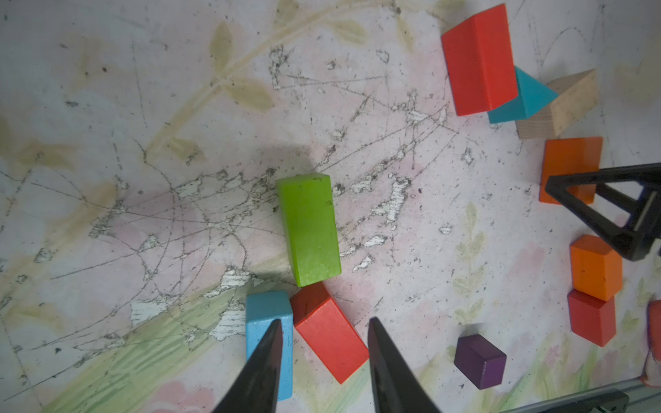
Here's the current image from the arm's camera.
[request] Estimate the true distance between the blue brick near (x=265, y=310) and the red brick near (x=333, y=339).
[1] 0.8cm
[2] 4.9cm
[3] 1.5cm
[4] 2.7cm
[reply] [2]
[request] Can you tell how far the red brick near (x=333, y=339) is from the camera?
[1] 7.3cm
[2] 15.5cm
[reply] [2]
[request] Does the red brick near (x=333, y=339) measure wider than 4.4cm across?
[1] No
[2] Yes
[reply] [1]
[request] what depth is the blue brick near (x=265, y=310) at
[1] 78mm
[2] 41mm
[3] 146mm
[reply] [3]
